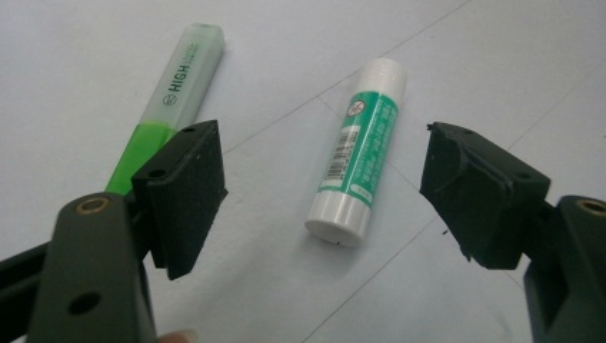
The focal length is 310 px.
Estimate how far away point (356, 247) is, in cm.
13.9
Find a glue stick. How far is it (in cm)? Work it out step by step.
Pixel: (339, 213)
Edge pixels: (336, 143), (384, 159)
Apparent size = √((384 − 336)² + (159 − 143)²) = 51 px
True size ≈ 2.2 cm
Depth = focal length × true size / apparent size = 310 × 2.2 / 51 = 13.4 cm
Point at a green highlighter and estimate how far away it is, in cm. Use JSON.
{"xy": [173, 106], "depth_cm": 15.9}
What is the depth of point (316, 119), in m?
0.173
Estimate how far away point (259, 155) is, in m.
0.162
